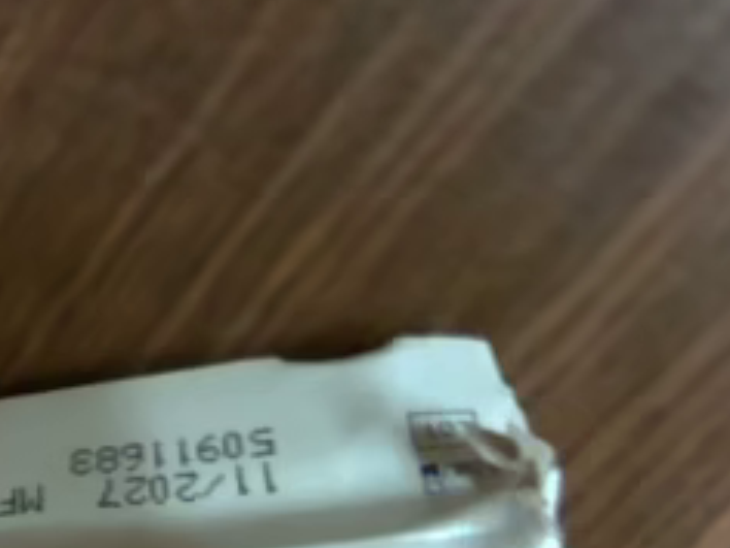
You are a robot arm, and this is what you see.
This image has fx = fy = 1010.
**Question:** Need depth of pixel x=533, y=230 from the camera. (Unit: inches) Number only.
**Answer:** 3.6

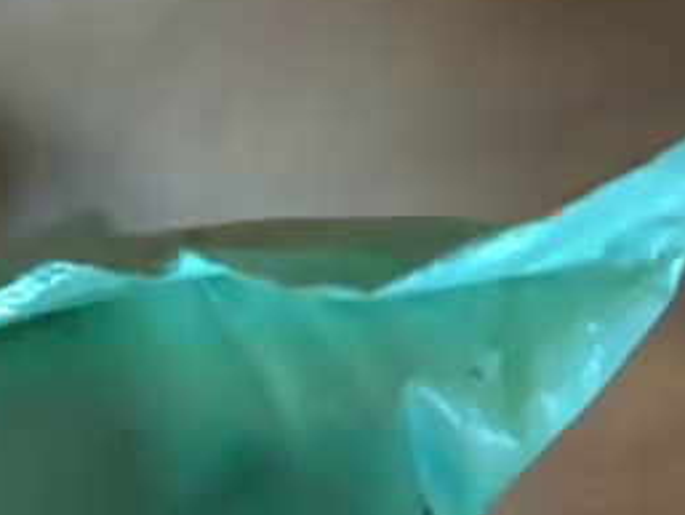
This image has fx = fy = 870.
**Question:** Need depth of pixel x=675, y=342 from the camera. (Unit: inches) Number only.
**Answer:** 6.8

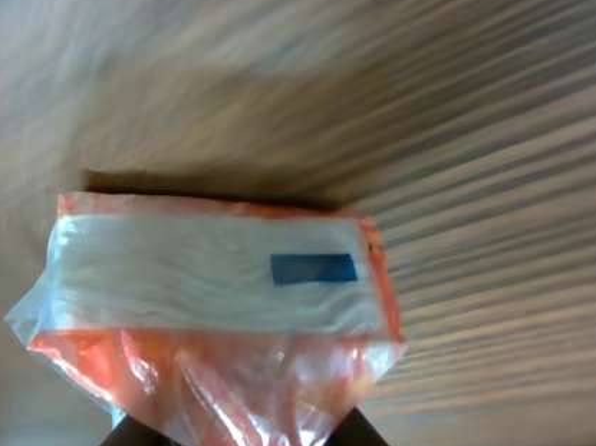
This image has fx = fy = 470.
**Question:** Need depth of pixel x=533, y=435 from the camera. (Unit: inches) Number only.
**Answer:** 8.0

